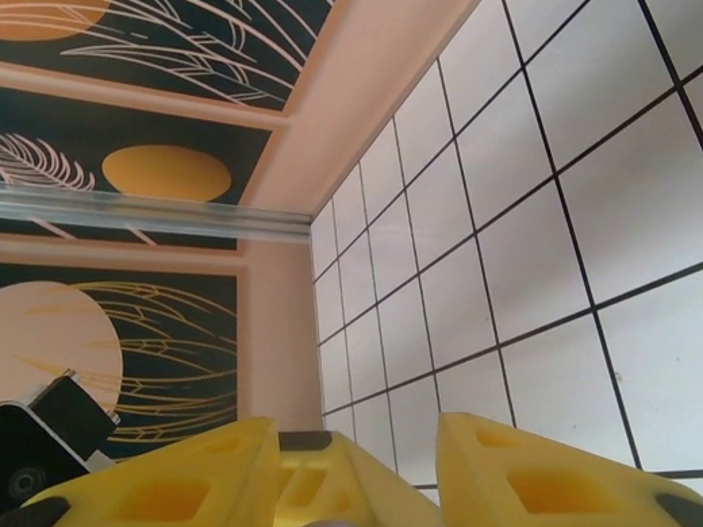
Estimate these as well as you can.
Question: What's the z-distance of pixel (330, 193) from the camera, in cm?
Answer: ~80.6 cm

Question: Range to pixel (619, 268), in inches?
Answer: ~13.0 in

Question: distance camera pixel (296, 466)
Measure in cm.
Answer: ~13.0 cm

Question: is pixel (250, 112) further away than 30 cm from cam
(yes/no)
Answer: yes

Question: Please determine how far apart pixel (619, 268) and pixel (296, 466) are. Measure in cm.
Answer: ~27.2 cm

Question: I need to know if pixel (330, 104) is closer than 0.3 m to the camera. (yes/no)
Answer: no

